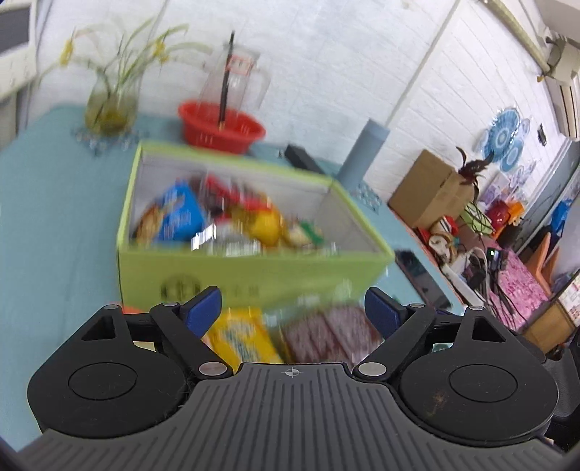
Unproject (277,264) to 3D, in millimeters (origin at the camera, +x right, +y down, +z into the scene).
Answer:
(-10, 24, 226)

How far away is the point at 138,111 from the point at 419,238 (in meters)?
0.913

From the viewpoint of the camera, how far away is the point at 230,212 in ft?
0.867

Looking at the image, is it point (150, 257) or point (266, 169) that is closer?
point (150, 257)

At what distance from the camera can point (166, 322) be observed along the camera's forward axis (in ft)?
0.270

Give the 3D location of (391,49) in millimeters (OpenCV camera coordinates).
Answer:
(271, -500, 565)

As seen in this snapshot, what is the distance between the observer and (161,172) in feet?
0.950

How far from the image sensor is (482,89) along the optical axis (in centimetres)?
71.3

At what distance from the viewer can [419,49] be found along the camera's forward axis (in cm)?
57.5

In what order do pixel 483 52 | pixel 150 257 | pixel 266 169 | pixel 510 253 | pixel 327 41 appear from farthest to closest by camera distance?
1. pixel 510 253
2. pixel 483 52
3. pixel 327 41
4. pixel 266 169
5. pixel 150 257

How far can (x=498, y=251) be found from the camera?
78.5 centimetres

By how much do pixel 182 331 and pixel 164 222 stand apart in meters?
0.176

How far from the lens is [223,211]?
10.32 inches

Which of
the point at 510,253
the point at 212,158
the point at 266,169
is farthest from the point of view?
the point at 510,253

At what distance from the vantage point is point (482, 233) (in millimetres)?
946

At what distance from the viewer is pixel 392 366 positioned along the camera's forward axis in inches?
2.45

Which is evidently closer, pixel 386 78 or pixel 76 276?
pixel 76 276

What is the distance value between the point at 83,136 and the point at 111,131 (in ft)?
0.189

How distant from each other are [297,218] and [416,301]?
25.1 cm

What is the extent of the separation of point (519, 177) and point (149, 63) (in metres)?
1.916

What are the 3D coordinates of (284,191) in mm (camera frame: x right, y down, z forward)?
(-8, -62, 381)

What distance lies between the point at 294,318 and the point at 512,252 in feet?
7.528

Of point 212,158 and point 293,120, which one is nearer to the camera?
point 212,158
